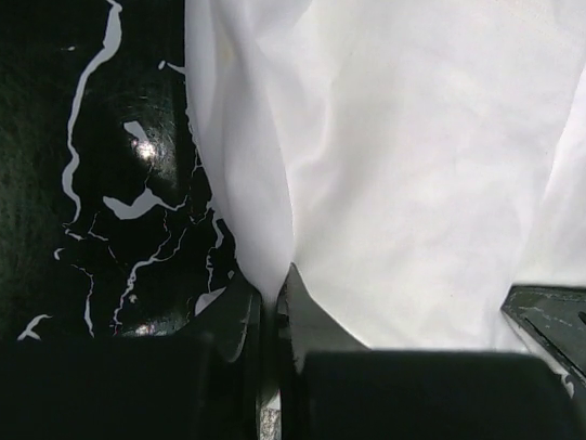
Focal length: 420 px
### camera to the surface at (450, 171) longer than camera to the surface at (184, 125)?
yep

### how far is it the surface at (450, 171) to the surface at (184, 125)
They're about 102 mm apart.

### distance from the surface at (152, 276) to the surface at (66, 241)?
The distance is about 28 mm.

### Checking: how far is the surface at (558, 333) from the surface at (106, 261)?
They're about 207 mm apart.

### Which has the larger depth value, the surface at (66, 241) or the surface at (558, 333)?
The more distant is the surface at (558, 333).

### Check which of the surface at (152, 276) and the surface at (9, 159) is farther from the camera.
the surface at (152, 276)

### Estimate depth: the surface at (106, 261).
Looks like 127 mm.

